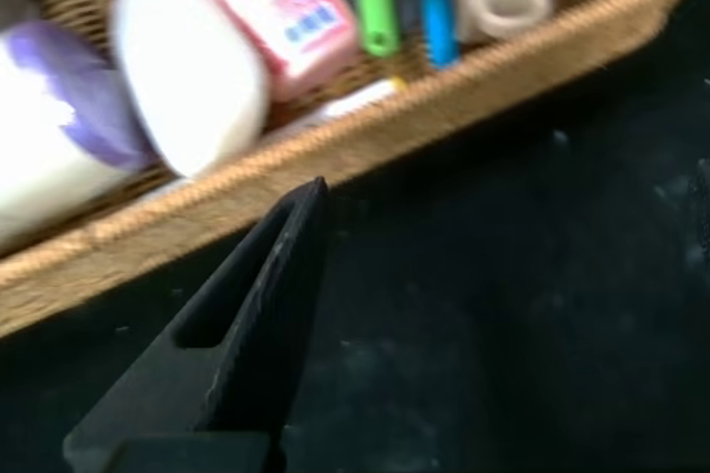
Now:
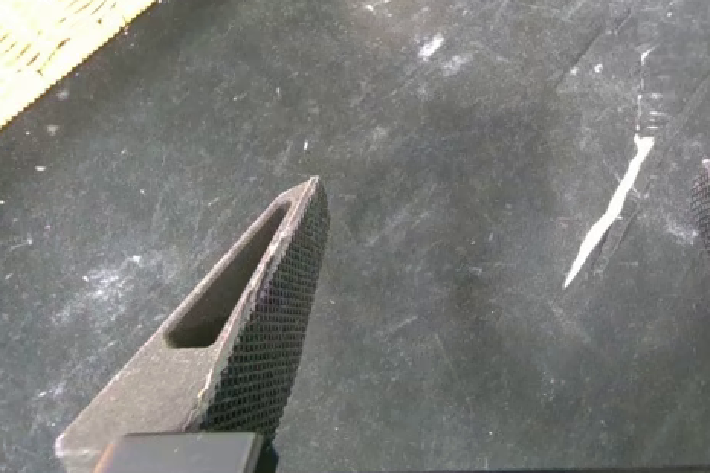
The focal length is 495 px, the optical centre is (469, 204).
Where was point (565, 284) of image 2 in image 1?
out of view
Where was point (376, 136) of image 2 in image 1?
[623, 320]
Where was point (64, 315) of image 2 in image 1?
[320, 369]
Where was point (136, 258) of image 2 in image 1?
[389, 345]
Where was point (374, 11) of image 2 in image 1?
[663, 199]
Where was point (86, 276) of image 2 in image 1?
[346, 344]
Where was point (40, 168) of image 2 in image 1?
[342, 234]
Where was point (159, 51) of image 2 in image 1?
[468, 165]
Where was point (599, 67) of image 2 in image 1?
out of view
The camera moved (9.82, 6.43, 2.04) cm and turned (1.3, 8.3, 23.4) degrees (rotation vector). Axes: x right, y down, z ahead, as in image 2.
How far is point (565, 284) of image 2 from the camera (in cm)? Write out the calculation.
Same point in image 1: out of view, so can't triangulate
Depth ≈ 21.8 cm
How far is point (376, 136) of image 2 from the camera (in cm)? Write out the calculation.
Same point in image 1: (623, 320)
Lens distortion: small
With the camera's turn undone = (623, 320) rotated by (-1.3, -8.3, -23.4) degrees = (583, 273)
Shift in x = 583 - 376 = 207 px
Pixels from centre = 583 - 469 = 114 px
Depth = (focal length * move right - pixels from centre * move ahead) / shift = (495 * 9.82 - 114 * 2.04) / 207 = (4860.9 - 232.56) / 207 = 4628.34 / 207 = 22.4 cm
